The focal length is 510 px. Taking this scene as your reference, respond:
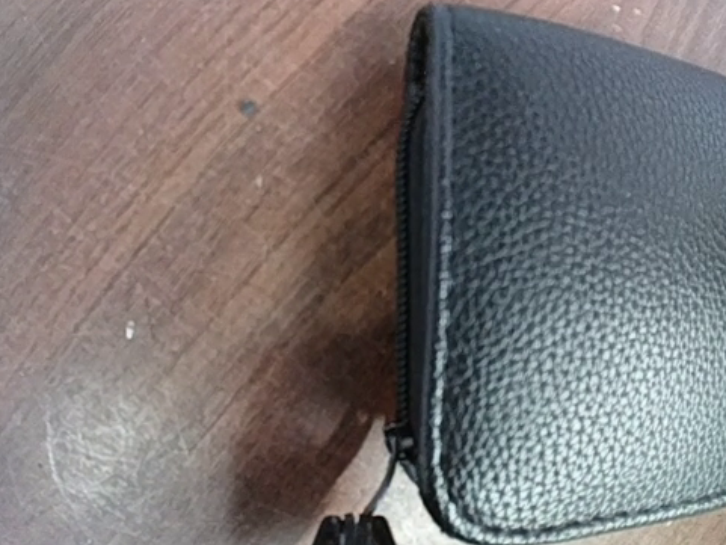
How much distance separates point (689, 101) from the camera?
93 millimetres

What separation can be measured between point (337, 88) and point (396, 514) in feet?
0.32

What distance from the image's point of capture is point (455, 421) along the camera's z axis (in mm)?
79

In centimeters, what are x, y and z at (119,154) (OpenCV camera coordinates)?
(-5.3, -2.6, 10.0)

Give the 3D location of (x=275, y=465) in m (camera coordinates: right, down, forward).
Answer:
(-0.019, 0.043, 0.107)

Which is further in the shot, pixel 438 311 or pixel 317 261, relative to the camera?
pixel 317 261

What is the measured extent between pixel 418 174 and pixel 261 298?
0.04 metres

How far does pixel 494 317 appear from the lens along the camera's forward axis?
81mm

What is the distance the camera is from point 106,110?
99 millimetres

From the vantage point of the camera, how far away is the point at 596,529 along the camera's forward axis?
0.258 ft

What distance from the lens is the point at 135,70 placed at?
100 millimetres

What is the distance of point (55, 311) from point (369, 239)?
7.2cm

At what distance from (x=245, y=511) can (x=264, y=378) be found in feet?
0.11

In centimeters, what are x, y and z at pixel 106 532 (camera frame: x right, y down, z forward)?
(-6.1, 6.3, 10.1)

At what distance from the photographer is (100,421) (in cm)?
10.0

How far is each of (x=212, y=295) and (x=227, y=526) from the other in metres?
0.05

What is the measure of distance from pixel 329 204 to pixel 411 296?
0.092ft

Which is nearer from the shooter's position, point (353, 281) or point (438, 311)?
point (438, 311)

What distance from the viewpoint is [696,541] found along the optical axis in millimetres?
128

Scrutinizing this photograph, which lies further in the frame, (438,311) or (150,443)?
(150,443)

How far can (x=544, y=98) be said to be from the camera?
85 millimetres
